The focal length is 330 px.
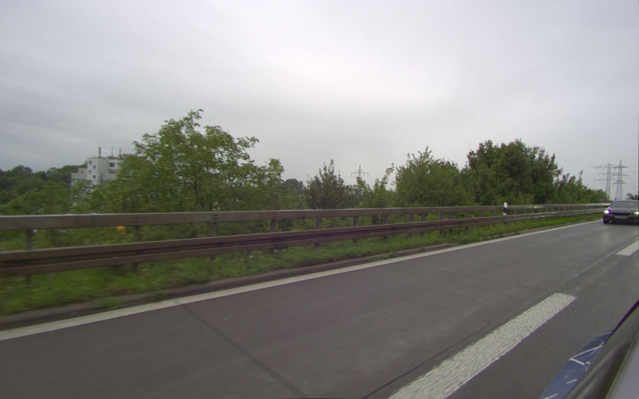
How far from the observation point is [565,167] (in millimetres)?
34731

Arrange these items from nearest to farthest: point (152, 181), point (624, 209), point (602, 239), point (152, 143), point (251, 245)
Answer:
point (251, 245)
point (152, 181)
point (152, 143)
point (602, 239)
point (624, 209)

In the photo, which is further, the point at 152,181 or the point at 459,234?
the point at 459,234

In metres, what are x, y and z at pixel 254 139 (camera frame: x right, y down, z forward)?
(-2.37, -2.14, 12.93)

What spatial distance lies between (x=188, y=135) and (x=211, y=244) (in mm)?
5788

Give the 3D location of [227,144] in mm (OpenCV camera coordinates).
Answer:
(-3084, -1739, 11557)

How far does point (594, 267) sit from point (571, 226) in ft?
39.9

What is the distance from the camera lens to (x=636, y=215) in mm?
20086

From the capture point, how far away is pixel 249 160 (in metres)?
13.2

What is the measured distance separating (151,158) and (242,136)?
354cm

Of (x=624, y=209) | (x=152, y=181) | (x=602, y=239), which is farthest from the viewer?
(x=624, y=209)

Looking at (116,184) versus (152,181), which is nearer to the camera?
(152,181)

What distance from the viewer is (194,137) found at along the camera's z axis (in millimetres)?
10667

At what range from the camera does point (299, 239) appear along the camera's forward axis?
23.3ft

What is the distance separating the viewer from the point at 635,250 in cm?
946

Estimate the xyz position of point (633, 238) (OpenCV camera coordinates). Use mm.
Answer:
(11970, 1564, 12413)

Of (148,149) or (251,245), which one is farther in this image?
(148,149)

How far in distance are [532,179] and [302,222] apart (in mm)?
26526

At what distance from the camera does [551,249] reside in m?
9.52

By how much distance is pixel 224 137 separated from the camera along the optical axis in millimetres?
11518

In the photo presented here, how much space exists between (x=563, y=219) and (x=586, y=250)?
1213 centimetres

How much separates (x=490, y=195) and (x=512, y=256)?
19.5 metres

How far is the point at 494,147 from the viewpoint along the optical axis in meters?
32.6
